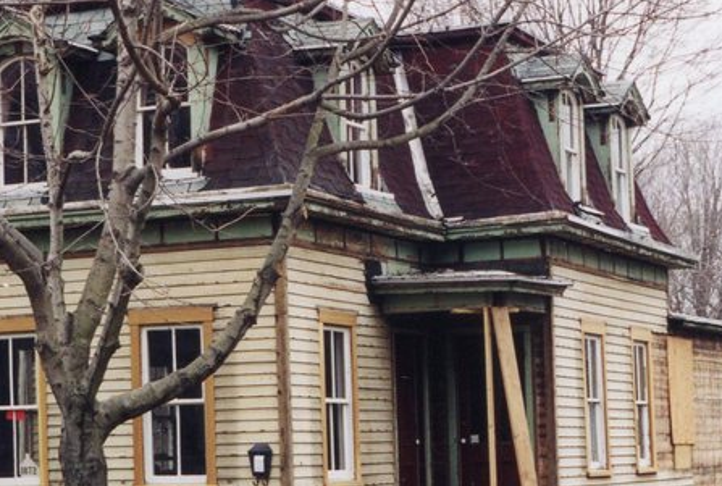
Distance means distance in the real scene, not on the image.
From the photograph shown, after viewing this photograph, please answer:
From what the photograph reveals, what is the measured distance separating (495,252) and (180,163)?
447 centimetres

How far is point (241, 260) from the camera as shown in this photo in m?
19.1

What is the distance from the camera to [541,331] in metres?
22.0

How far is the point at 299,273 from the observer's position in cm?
1932

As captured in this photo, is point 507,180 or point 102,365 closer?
point 102,365

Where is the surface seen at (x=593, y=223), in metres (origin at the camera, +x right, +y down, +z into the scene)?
(3.02, -0.25, 23.31)

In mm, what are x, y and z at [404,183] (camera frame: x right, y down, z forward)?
(537, -736, 22085)

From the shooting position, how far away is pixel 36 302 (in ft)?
38.6

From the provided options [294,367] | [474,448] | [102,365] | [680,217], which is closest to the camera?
[102,365]

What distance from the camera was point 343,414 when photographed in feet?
66.8

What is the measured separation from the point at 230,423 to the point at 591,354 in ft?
21.2

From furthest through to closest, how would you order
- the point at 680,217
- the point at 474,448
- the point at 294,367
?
the point at 680,217 > the point at 474,448 > the point at 294,367

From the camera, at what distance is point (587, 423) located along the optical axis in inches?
906

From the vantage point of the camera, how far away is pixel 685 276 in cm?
4860

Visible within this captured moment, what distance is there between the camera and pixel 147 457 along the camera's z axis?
64.1ft

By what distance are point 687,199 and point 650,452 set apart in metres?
21.4

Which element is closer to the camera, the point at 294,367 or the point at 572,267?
the point at 294,367

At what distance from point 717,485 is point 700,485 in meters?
1.03

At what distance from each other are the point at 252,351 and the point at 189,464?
1495 mm

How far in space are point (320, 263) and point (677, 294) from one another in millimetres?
30189

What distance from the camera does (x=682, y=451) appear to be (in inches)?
1045

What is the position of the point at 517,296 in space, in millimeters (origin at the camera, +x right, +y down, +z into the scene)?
(1802, 614, 20581)

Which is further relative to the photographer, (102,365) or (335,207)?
(335,207)
